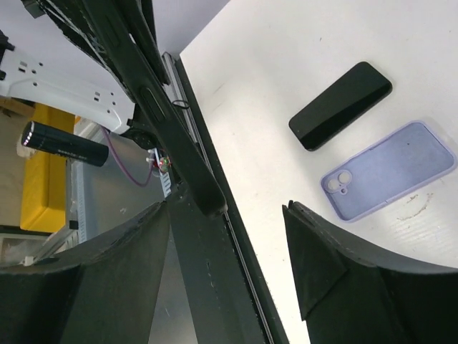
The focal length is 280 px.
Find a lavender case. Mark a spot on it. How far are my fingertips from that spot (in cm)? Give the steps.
Where the fingertips would meet: pixel (227, 207), depth ≈ 14.9 cm
Lavender case: pixel (411, 158), depth ≈ 34.2 cm
Ahead = object depth - fingertip depth = 34.2 - 14.9 = 19.3 cm
Right of the fingertips ≈ 22.6 cm
Down from the fingertips ≈ -3.8 cm
Straight-line distance = √(ahead² + right² + down²) = √(19.3² + 22.6² + (-3.8)²) = 30.0 cm
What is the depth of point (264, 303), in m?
0.416
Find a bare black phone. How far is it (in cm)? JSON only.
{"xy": [361, 87], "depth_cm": 39.8}
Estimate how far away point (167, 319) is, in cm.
51.8
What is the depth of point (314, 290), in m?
0.099
